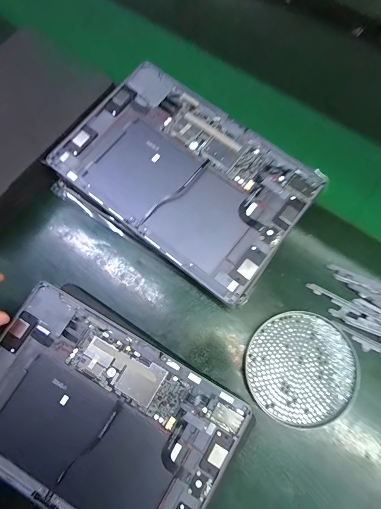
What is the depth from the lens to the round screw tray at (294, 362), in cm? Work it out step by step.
Opposite edges: (298, 310), (298, 428)
True span across the line of sight ≈ 12.6 cm
Span in the image = 428 - 310 = 118 px
Focal length ≈ 290 px
Depth = focal length × true span / span in the image = 290 × 12.6 / 118 = 31.0 cm
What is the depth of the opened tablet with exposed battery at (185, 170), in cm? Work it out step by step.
Opposite edges: (88, 114), (278, 247)
True span across the line of sight ≈ 25.1 cm
Span in the image = √((278 - 88)² + (247 - 114)²) = 232 px
Depth = focal length × true span / span in the image = 290 × 25.1 / 232 = 31.4 cm
